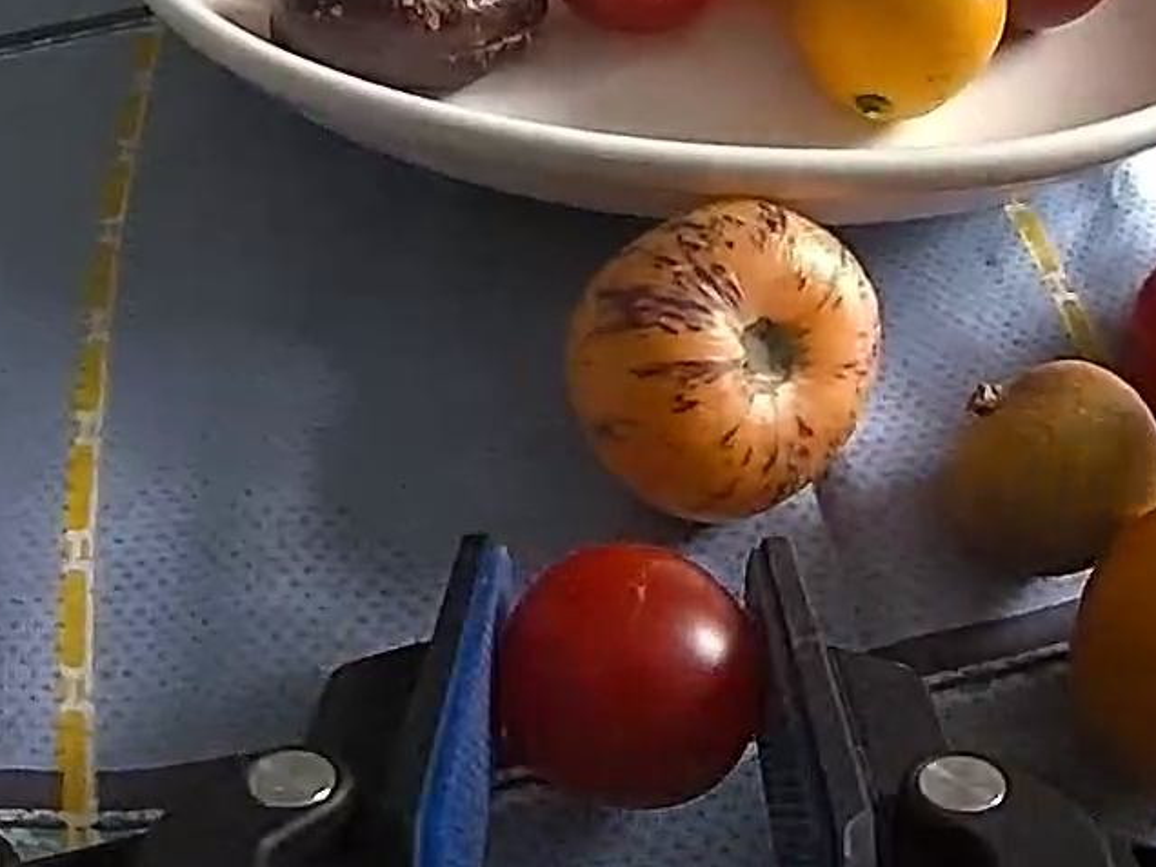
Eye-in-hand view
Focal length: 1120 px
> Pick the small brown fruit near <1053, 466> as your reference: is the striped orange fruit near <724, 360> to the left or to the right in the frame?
left
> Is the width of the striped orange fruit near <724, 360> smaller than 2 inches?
yes
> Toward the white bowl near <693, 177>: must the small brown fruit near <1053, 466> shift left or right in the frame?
left
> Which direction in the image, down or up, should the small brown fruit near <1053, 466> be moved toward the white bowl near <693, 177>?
up
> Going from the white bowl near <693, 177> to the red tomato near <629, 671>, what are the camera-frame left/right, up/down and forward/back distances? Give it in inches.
left: 0.3 inches, down: 2.0 inches, back: 1.5 inches
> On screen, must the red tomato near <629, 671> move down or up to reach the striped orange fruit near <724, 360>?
up
